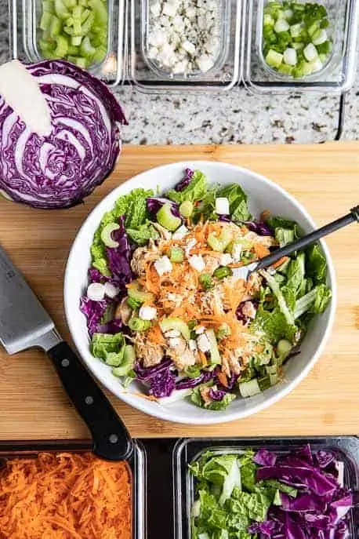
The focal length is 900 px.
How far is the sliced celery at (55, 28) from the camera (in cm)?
84.4
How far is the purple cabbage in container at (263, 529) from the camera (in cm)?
79.6
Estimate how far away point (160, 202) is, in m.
0.765
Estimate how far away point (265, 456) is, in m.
0.807
